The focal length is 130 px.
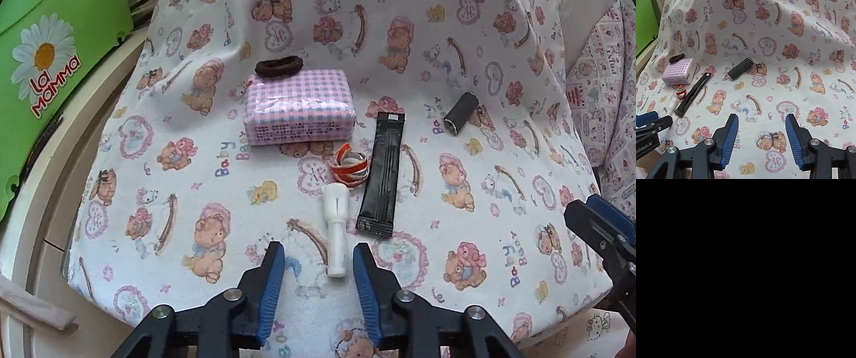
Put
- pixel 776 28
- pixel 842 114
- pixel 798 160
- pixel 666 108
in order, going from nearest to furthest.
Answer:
1. pixel 798 160
2. pixel 842 114
3. pixel 776 28
4. pixel 666 108

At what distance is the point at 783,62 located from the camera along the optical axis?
0.748 feet

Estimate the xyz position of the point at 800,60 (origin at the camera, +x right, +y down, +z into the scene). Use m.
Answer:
(0.100, -0.052, 0.218)

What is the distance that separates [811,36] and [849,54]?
10.5 cm

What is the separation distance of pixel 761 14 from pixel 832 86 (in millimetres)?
172

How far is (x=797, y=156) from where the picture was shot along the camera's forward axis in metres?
0.07

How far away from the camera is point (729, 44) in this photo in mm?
235

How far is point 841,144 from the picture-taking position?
0.13 metres

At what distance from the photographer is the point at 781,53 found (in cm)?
22.7

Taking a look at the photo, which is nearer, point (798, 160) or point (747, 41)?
point (798, 160)

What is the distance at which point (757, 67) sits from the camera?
238mm

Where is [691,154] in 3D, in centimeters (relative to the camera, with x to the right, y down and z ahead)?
(-3.7, 4.2, 7.2)

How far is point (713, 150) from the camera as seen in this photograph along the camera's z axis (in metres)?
0.08

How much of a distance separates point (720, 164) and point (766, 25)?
0.688 feet

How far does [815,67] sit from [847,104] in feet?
0.30

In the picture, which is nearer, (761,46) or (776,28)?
(776,28)

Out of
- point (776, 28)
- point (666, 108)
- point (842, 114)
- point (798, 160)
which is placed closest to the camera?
point (798, 160)

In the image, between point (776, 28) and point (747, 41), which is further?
point (747, 41)

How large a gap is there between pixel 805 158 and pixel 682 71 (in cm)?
24.7

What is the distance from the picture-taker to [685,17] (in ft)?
0.73

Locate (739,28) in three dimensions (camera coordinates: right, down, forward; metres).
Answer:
(-0.014, -0.109, 0.215)

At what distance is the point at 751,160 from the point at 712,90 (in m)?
0.14

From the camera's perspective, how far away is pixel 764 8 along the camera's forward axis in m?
0.18
